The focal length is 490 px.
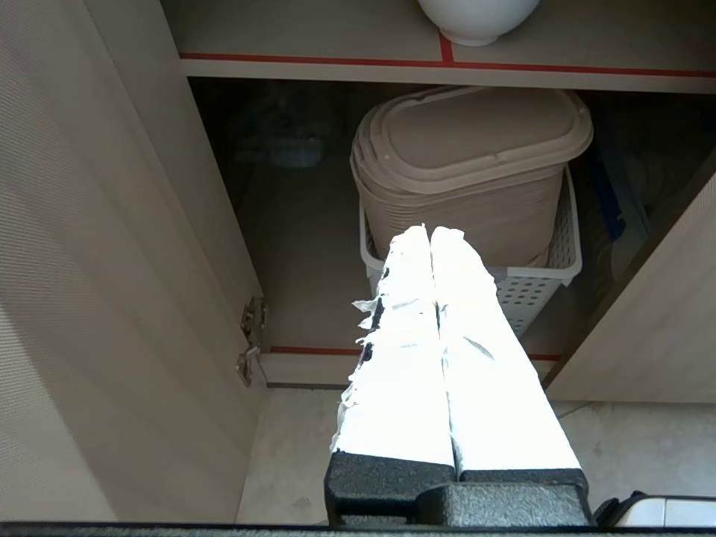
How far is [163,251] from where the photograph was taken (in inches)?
15.47

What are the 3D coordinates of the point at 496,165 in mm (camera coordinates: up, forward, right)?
(101, 468, 136)

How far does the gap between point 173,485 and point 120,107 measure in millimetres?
324

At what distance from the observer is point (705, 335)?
507 millimetres

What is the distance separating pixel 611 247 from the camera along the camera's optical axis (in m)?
0.60

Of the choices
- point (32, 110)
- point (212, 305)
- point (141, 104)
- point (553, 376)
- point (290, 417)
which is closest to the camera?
point (32, 110)

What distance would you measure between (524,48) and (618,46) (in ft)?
0.28

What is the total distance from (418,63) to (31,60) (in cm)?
26.9

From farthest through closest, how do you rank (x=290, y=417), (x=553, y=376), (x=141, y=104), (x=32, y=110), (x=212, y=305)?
(x=290, y=417)
(x=553, y=376)
(x=212, y=305)
(x=141, y=104)
(x=32, y=110)

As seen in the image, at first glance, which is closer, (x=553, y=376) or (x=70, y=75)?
(x=70, y=75)

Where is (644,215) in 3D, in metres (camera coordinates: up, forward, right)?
(0.064, 0.562, 0.346)

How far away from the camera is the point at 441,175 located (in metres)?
0.47

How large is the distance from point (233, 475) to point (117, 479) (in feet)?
0.89

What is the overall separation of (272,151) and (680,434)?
0.85 metres

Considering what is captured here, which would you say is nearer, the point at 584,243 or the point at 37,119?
the point at 37,119

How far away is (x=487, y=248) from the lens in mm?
575

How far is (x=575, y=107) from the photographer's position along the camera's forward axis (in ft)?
1.60

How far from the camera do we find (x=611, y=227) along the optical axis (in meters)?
0.60

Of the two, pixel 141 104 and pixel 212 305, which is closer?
pixel 141 104

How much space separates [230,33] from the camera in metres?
0.42

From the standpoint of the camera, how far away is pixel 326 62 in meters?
0.41

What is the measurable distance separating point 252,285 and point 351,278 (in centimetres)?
19.3

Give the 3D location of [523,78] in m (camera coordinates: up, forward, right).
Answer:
(0.160, 0.402, 0.140)
